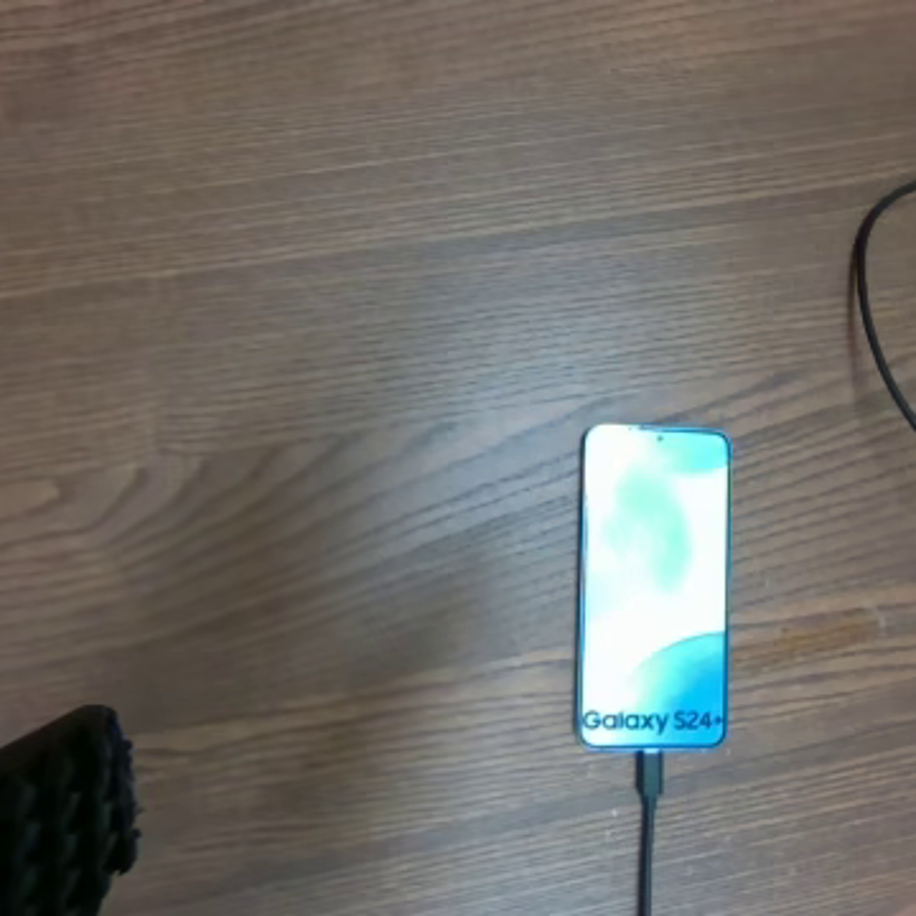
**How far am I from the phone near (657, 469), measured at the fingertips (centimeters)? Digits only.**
32.8

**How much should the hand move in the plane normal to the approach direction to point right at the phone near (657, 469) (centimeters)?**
6.3 right, 11.5 down

